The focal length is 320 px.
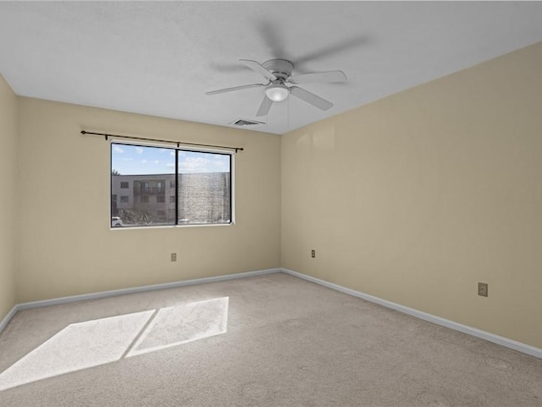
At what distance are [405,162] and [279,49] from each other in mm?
1868

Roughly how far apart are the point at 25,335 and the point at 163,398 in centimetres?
181

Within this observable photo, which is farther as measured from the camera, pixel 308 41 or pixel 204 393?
pixel 308 41

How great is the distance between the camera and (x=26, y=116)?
11.8 feet

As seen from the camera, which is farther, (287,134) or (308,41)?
(287,134)

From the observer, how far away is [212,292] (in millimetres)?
4231

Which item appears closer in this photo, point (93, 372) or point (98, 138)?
point (93, 372)

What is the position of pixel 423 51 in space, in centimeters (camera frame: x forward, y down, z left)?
(260, -123, -123)

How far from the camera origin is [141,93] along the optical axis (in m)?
3.49

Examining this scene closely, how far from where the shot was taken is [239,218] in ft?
16.8

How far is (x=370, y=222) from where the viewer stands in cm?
391

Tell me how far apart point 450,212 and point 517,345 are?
1183 mm

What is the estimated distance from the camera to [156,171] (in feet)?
14.9

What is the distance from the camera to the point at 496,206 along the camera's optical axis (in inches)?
107

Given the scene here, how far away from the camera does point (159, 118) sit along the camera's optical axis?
443 centimetres

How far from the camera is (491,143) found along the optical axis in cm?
276

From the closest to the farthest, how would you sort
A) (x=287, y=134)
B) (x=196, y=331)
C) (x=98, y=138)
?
1. (x=196, y=331)
2. (x=98, y=138)
3. (x=287, y=134)

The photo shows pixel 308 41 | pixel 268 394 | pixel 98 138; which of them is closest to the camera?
pixel 268 394

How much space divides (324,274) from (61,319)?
3222 mm

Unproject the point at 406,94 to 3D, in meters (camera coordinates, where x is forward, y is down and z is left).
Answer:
(3.46, -1.18, -1.46)

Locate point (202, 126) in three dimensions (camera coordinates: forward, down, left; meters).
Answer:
(4.76, -1.15, 1.02)

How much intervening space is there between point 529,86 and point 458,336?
215 centimetres

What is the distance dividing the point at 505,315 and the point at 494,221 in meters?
0.78
